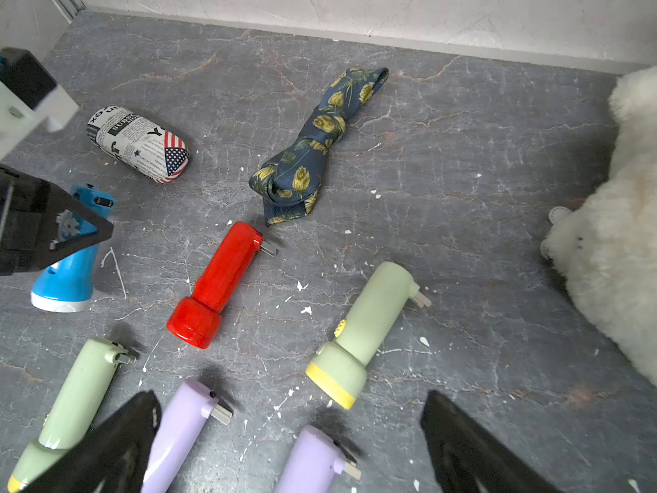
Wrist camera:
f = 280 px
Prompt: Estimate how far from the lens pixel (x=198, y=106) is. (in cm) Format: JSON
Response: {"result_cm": 37.0}

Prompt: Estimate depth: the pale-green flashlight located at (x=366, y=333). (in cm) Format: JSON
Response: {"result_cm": 23.5}

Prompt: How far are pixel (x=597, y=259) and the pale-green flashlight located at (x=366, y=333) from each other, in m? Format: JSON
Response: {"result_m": 0.163}

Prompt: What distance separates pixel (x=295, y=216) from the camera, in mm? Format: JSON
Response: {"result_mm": 303}

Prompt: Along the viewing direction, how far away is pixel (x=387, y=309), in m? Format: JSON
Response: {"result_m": 0.244}

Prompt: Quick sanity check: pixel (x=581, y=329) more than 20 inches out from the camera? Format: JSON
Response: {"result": false}

